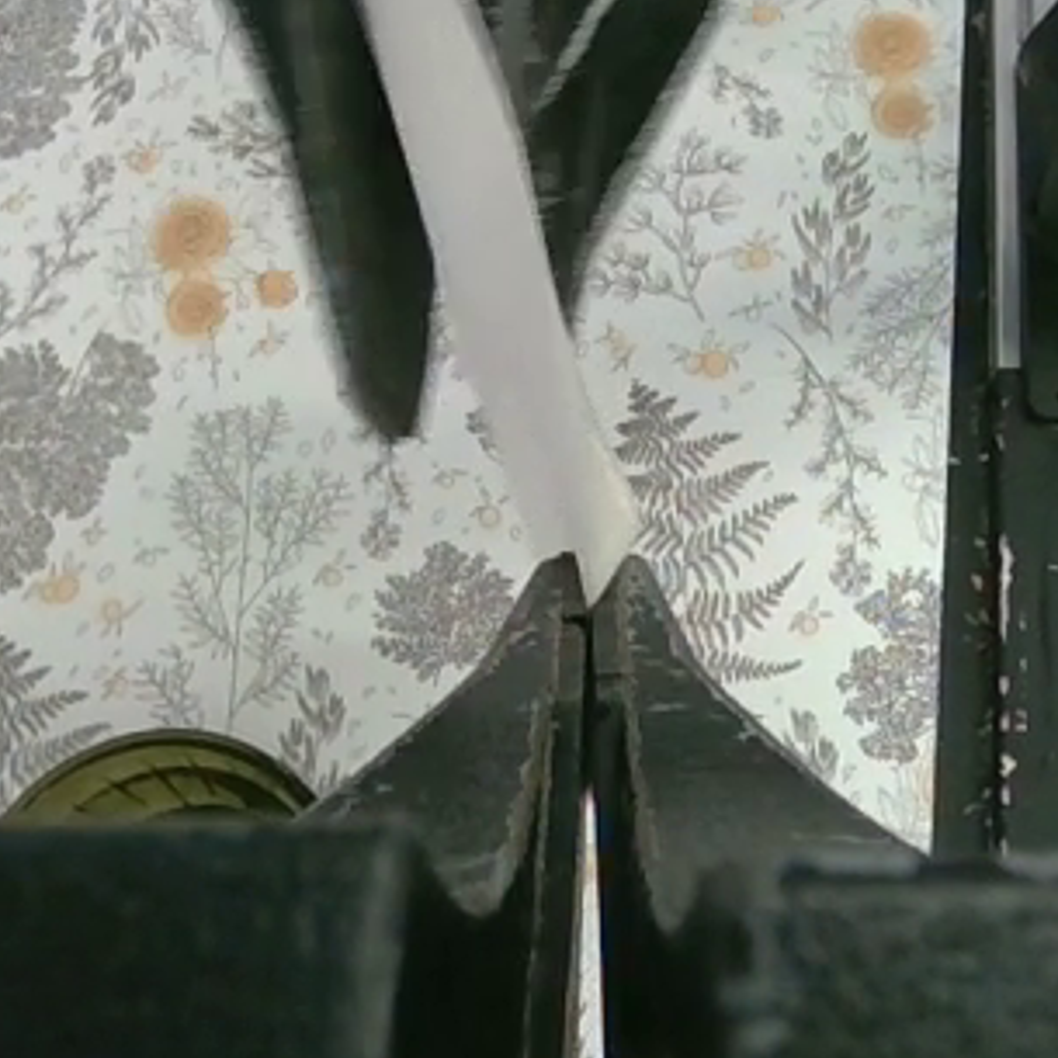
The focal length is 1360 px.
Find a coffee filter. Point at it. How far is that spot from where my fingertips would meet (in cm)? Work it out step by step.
Where the fingertips would meet: pixel (588, 593), depth ≈ 14.9 cm
Coffee filter: pixel (483, 289), depth ≈ 14.7 cm
Ahead = object depth − fingertip depth = 14.7 − 14.9 = -0.2 cm
Right of the fingertips ≈ -1.1 cm
Down from the fingertips ≈ -3.3 cm
Distance = √(ahead² + right² + down²) = √((-0.2)² + (-1.1)² + (-3.3)²) = 3.5 cm
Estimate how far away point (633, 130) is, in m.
0.194
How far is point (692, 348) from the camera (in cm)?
61.8
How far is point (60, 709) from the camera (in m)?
0.571
